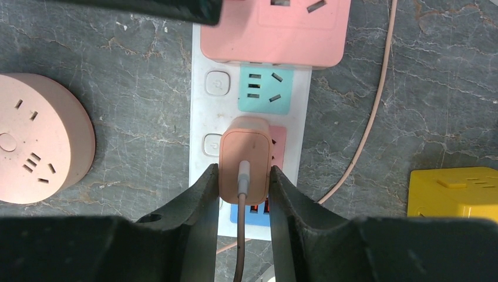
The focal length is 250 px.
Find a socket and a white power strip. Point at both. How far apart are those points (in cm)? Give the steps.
Socket: pixel (47, 135), depth ≈ 18.4 cm
White power strip: pixel (215, 111), depth ≈ 17.0 cm
Gap across the image ≈ 12.6 cm
Depth gap = 18.4 - 17.0 = 1.4 cm
Total distance = √(gap across the image² + depth gap²) = √(12.6² + 1.4²) = 12.7 cm
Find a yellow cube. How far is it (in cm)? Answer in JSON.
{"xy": [450, 192], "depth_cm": 16.3}
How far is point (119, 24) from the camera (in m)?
0.190
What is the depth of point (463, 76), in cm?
18.3
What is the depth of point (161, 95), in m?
0.201
